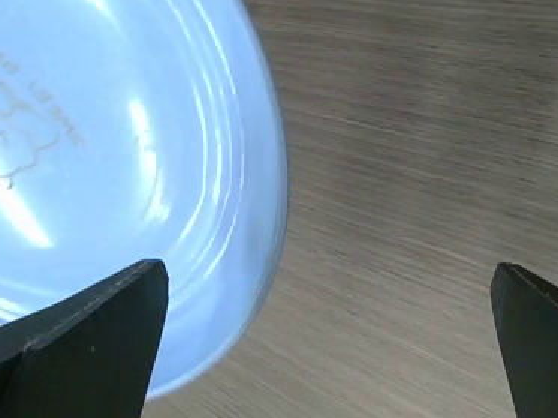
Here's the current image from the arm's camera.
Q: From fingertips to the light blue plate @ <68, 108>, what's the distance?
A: Approximately 89 mm.
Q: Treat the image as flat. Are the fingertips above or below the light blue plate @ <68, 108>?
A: Below.
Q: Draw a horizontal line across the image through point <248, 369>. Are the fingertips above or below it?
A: Above.
